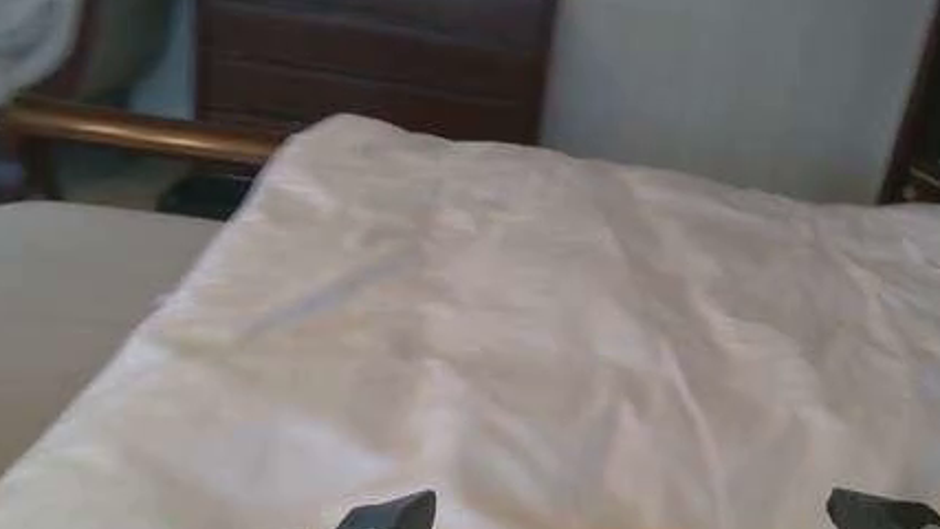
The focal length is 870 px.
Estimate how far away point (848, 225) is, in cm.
155.7
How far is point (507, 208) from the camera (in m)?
1.173
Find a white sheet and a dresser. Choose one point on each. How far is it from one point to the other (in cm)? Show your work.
White sheet: at (632, 369), depth: about 76.4 cm
Dresser: at (313, 27), depth: about 282.2 cm
Difference across the image: about 134.1 cm
Depth difference = 282.2 - 76.4 = 205.8 cm
Straight-line distance = sqrt(difference across the image^2 + depth difference^2) = sqrt(134.1^2 + 205.8^2) = 245.6 cm
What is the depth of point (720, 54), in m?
3.563
